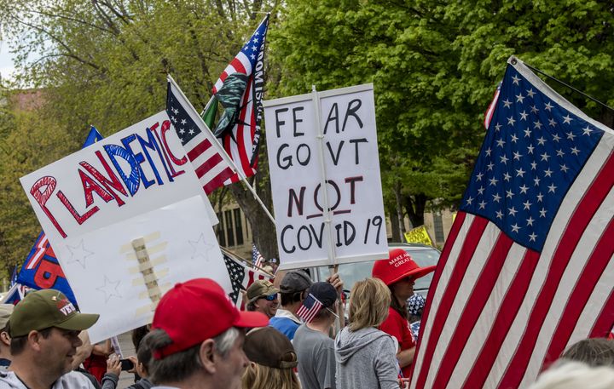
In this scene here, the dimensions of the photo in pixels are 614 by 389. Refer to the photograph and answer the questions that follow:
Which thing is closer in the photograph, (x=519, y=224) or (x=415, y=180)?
(x=519, y=224)

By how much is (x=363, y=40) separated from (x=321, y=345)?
59.8 ft

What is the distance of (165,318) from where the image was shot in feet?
9.59

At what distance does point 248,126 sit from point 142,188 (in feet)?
11.8

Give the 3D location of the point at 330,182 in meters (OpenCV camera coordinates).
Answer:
(0.16, -0.08, 6.45)

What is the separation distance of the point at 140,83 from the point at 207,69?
7.11 ft

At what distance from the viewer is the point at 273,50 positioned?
24.7 meters

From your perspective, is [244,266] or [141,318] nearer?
[141,318]

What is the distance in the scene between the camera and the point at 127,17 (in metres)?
32.7

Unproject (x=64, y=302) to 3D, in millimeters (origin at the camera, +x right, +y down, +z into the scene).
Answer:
(-1125, 502, 4430)

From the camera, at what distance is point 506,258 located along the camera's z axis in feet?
16.7

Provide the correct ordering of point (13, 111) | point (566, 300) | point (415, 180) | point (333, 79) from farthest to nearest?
point (13, 111) → point (415, 180) → point (333, 79) → point (566, 300)

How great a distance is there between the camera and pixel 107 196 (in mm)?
5988

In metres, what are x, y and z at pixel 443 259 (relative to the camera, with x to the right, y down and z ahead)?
(0.76, 0.36, 5.35)

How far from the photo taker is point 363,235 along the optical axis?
6.33 meters

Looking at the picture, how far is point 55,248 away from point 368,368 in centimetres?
195

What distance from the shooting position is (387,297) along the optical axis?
18.0 ft

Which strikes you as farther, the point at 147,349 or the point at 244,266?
the point at 244,266

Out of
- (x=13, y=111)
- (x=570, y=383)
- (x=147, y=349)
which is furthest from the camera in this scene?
(x=13, y=111)

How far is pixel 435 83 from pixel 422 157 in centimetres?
342

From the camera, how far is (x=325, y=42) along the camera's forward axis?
23.8 m

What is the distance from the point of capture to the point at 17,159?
4369cm

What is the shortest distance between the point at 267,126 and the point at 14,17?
28018 mm
